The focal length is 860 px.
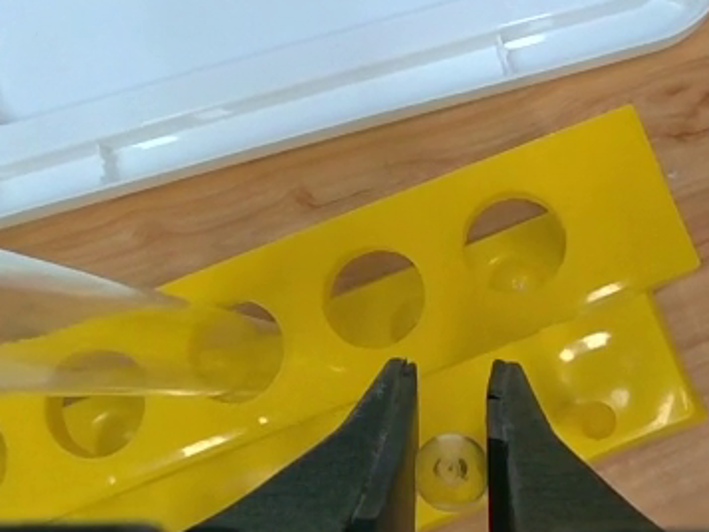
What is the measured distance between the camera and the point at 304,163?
0.944 ft

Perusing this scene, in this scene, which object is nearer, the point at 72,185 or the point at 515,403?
the point at 515,403

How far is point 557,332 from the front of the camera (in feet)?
0.59

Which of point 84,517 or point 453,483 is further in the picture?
point 84,517

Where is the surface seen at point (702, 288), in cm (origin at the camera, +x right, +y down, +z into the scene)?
(10.9, 0.7, 25.4)

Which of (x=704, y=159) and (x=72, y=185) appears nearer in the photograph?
(x=704, y=159)

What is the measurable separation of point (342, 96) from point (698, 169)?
0.12 metres

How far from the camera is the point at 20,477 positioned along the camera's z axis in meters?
0.19

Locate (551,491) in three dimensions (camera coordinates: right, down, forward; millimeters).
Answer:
(20, 23, 86)

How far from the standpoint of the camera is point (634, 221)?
0.18 metres

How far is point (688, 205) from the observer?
259 millimetres

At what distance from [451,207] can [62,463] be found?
0.321ft

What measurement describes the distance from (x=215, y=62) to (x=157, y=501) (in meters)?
0.16

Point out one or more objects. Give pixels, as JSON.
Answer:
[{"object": "clear tube", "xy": [14, 336]}]

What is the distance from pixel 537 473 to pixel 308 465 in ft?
0.09

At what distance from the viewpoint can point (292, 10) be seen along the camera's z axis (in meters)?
0.29

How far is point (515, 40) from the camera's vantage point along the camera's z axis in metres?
0.28

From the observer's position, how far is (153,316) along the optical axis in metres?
0.15
